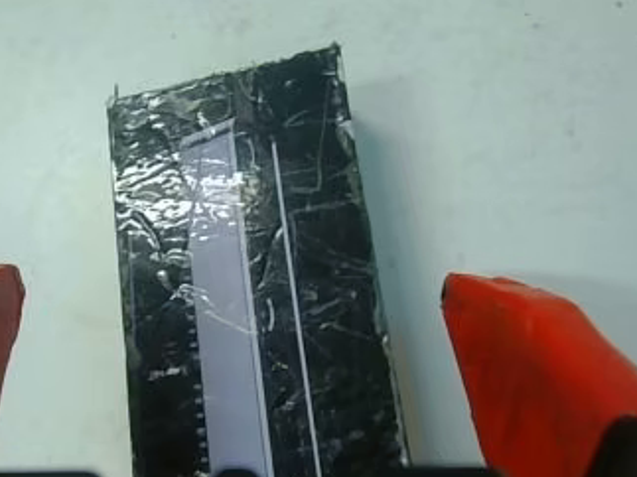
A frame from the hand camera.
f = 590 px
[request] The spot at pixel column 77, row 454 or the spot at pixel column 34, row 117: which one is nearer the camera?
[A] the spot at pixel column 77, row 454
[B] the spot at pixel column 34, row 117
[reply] A
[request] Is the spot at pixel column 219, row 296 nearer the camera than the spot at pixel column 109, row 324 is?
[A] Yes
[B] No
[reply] A
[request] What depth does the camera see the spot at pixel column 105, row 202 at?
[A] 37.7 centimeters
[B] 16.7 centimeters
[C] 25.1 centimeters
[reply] B
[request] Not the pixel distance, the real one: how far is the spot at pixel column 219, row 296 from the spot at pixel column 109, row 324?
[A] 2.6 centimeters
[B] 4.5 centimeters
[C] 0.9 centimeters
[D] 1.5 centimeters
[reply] B
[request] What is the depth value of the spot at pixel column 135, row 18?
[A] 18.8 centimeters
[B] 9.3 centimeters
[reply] A
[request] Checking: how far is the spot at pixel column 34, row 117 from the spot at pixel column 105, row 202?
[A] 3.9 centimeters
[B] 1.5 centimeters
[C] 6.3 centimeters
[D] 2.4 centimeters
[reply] A
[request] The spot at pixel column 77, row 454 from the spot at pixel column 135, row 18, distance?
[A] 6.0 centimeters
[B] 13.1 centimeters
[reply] B
